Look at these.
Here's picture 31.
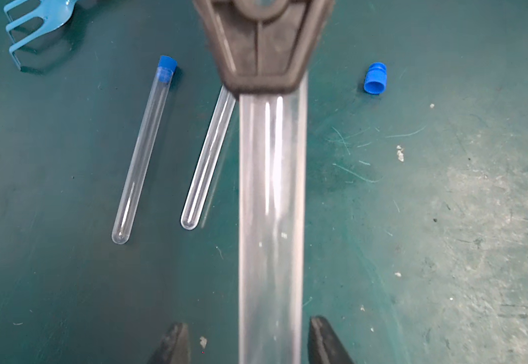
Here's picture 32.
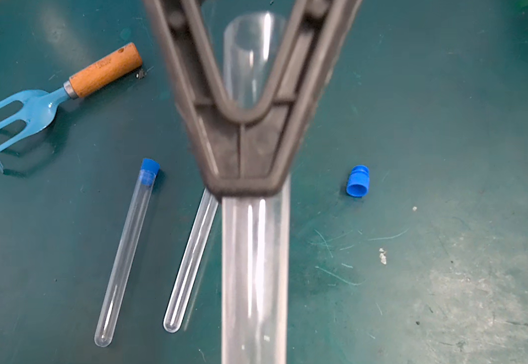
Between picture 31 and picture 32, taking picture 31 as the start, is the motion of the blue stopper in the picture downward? yes
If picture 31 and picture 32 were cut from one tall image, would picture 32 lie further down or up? up
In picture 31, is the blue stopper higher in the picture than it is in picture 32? yes
